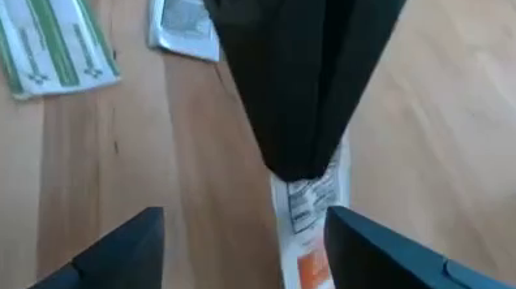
For a robot that picked up the white packet at pixel [181, 12], which way would it carry it to reach the pale green strip at pixel [37, 12], left or right in the frame?
Left.

Would the gripper's fingertips stop short of the white packet at pixel [181, 12] on a forward move of 5.8 cm? Yes or no?
Yes.

would the gripper's fingertips end up short of the pale green strip at pixel [37, 12] after going 20 cm forward? Yes or no?
No.

